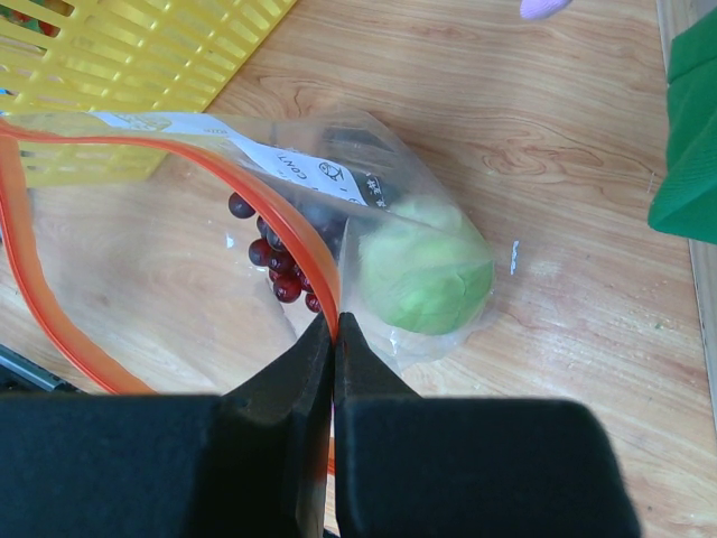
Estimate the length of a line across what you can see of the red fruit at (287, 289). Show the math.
Physical size ≈ 2.0 cm
Edges: (287, 275), (287, 303)
Size in pixels = 303 - 275 = 28 px
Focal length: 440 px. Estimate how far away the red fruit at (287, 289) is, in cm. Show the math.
Depth = focal length * physical size / size in pixels = 440 * 2.0 / 28 = 31.4 cm
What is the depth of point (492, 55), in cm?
32.1
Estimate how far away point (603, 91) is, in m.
0.300
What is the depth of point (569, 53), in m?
0.305
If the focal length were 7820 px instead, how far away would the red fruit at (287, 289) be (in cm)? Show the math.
Depth = focal length * physical size / size in pixels = 7820 * 2.0 / 28 = 558.6 cm
